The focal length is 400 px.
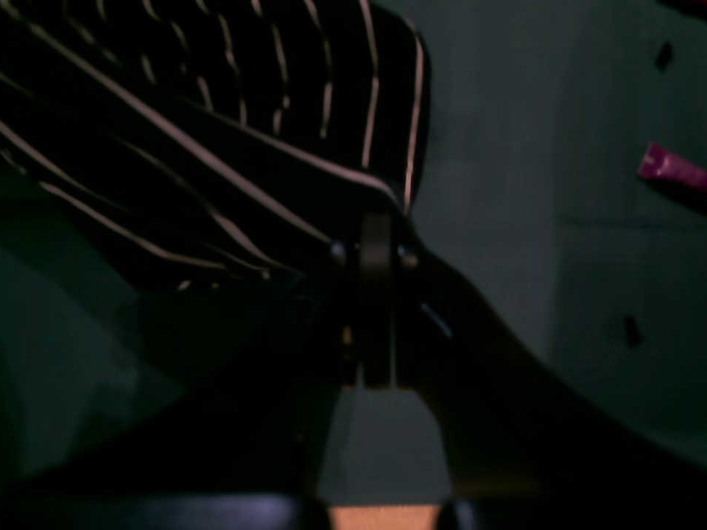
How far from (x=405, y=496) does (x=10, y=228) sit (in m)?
0.250

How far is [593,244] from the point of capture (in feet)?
0.787

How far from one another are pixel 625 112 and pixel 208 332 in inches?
11.47

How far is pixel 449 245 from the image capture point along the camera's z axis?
235mm

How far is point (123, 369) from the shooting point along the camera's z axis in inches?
8.61

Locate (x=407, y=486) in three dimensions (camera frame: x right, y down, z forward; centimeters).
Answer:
(3.0, 12.1, 21.7)

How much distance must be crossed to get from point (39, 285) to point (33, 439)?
0.077 meters

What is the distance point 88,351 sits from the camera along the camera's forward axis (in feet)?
0.718

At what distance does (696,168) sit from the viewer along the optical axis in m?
0.237

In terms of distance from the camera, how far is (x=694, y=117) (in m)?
0.254

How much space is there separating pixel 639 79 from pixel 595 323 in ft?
0.549

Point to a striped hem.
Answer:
(366, 188)

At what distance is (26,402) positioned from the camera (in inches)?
8.49

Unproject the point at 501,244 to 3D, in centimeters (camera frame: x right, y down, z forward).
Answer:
(9.0, -1.3, 23.7)

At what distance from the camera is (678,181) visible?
23.9cm
